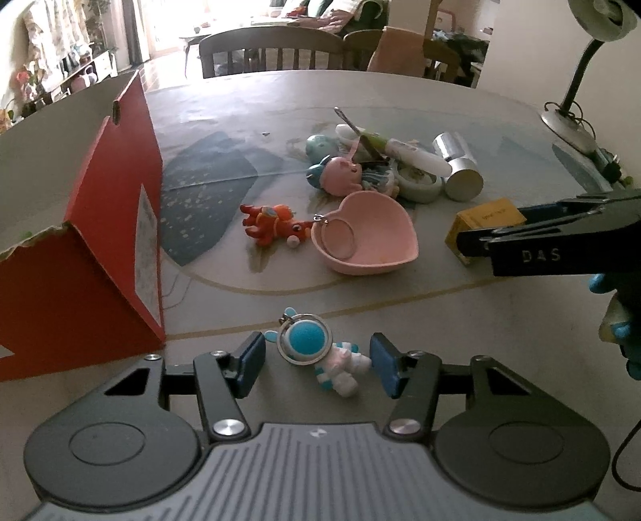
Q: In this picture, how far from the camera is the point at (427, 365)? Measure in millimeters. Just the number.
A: 97
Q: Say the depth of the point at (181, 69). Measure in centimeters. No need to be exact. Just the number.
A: 268
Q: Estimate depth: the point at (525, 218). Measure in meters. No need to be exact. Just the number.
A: 0.21
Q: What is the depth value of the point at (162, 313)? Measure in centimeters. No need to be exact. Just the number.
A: 18
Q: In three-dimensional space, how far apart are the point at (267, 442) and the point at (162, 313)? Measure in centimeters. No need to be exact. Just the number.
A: 15
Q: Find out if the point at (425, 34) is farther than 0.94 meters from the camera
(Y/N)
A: Y
